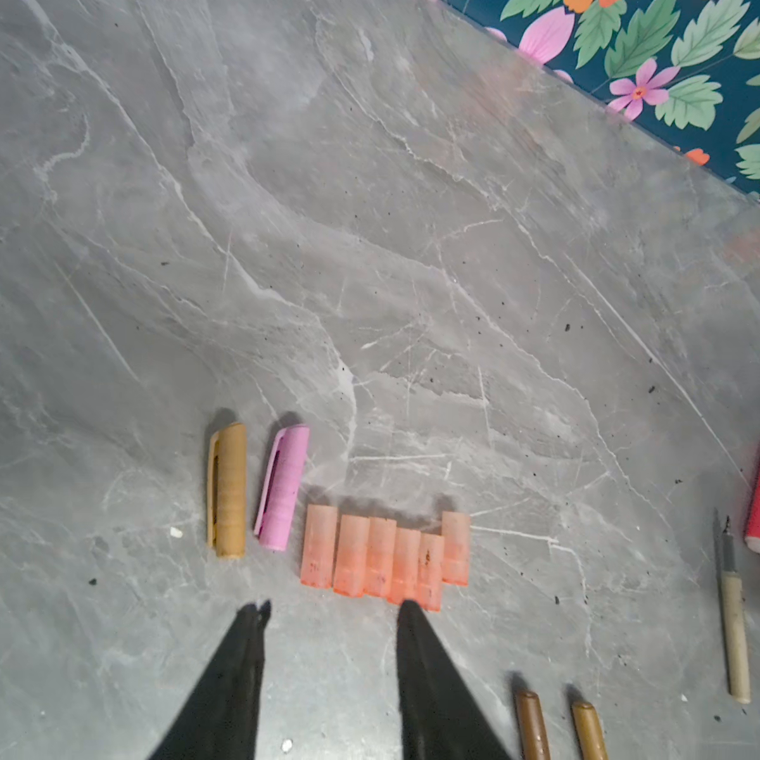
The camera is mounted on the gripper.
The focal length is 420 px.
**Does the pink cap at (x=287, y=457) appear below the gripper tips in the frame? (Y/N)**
N.

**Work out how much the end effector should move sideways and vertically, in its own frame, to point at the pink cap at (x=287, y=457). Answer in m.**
You'd move 0.025m left and 0.039m down.

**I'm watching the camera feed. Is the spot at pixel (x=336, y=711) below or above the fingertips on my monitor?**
The spot at pixel (x=336, y=711) appears below the fingertips in the frame.

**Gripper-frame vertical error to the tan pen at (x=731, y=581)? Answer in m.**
Shift 0.194m down.

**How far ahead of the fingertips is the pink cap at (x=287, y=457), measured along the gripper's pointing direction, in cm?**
11.1cm along the approach axis.

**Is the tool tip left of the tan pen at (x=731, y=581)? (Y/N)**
Y.

